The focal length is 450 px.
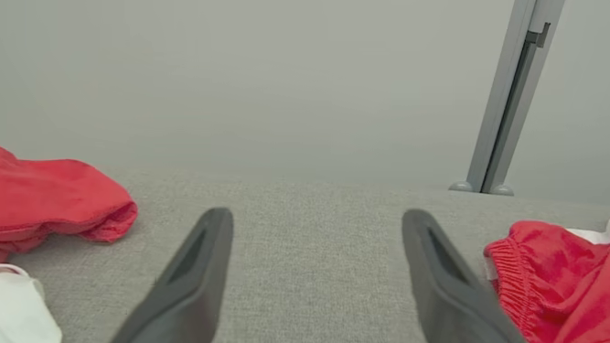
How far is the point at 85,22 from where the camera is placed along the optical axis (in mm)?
669

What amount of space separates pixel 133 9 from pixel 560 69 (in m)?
0.626

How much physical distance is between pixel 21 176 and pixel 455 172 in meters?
0.608

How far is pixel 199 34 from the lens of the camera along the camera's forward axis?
0.664 m

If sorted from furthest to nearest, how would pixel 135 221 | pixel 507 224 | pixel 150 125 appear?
pixel 150 125, pixel 507 224, pixel 135 221

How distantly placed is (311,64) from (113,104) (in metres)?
0.318

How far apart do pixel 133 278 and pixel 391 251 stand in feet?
0.579

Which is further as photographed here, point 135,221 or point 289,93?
point 289,93

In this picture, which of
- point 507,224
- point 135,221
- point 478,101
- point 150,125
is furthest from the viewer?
point 150,125

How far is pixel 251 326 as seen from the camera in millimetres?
250

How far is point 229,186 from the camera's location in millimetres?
410

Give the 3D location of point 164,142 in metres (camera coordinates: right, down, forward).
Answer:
(-0.228, -0.045, 0.742)

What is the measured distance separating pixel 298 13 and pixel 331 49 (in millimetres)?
68

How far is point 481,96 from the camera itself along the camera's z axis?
66.9 cm

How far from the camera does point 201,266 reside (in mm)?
86

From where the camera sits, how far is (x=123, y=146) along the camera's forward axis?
75.3 centimetres

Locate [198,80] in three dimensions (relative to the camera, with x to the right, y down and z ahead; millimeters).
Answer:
(-160, -135, 694)

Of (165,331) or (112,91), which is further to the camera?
(112,91)

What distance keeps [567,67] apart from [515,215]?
0.371 meters

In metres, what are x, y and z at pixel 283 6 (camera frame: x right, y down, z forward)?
(-0.030, -0.229, 0.638)

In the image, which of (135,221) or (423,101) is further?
(423,101)

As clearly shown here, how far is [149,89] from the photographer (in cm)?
70.6

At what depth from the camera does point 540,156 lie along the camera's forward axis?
27.66 inches
